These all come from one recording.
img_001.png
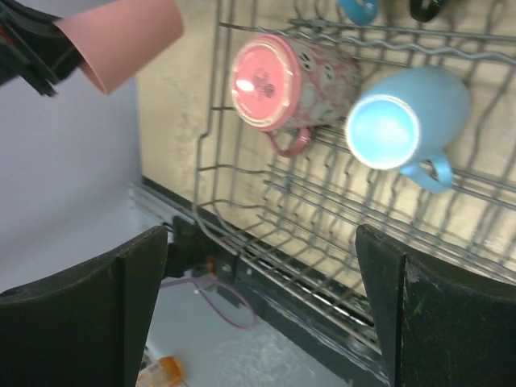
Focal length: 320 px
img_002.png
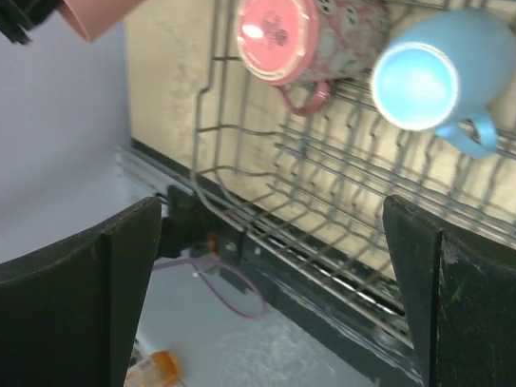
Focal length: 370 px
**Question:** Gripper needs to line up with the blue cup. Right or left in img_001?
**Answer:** Right.

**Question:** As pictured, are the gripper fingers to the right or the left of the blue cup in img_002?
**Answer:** Left.

